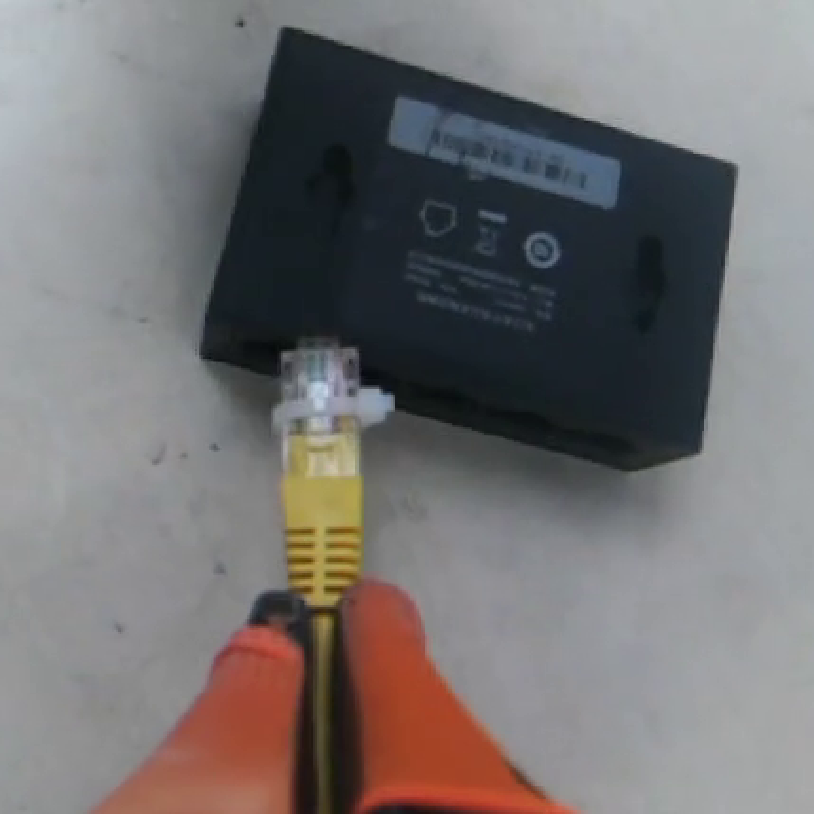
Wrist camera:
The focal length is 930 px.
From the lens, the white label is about 15.4 centimetres away.
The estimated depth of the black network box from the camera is 14.9 centimetres.
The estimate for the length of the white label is 3.9 centimetres.
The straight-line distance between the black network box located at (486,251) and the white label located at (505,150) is 1.8 centimetres.
